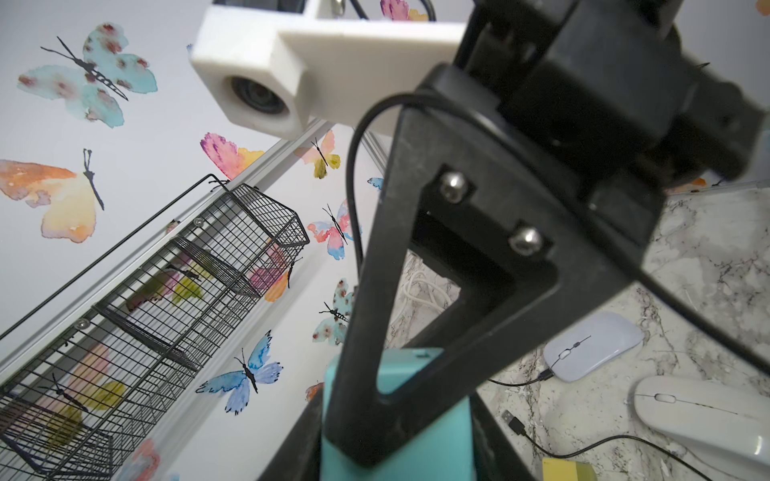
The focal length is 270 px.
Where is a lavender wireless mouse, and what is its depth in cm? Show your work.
Location: (591, 346)
Opposite edges: (549, 367), (629, 321)
Size in the image = √((629 − 549)² + (367 − 321)²) = 92 px
Real size ≈ 11.7 cm
Depth = focal length × real size / size in the image = 270 × 11.7 / 92 = 34.3 cm
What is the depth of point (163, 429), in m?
0.416
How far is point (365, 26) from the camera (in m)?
0.074
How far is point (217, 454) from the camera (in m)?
0.462
